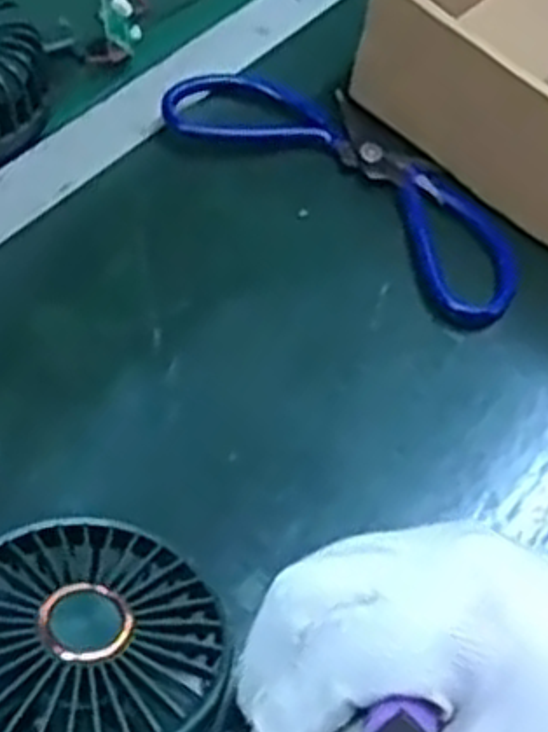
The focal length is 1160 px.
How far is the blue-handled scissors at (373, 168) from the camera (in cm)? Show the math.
Edges: (187, 78), (511, 303)
True size parallel to the image plane: about 16.9 cm
Size in pixels = sqrt((511 - 187)^2 + (303 - 78)^2) = 394 px
Distance from the camera = focal length * true size / size in pixels = 1160 * 16.9 / 394 = 49.8 cm
